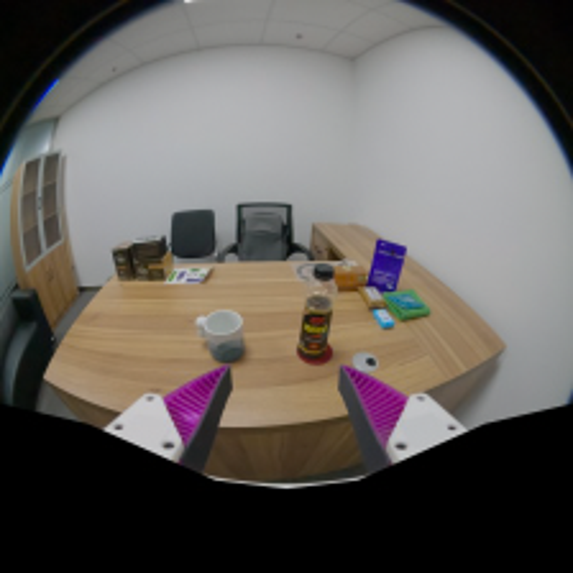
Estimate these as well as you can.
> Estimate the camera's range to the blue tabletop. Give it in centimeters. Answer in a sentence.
I can't find the blue tabletop in this picture.
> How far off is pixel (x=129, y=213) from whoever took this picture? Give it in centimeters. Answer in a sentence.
Measured from the camera, pixel (x=129, y=213) is 166.3 cm away.
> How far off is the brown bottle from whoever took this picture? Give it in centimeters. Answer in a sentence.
Judging by eye, the brown bottle is 47.0 cm from the camera.
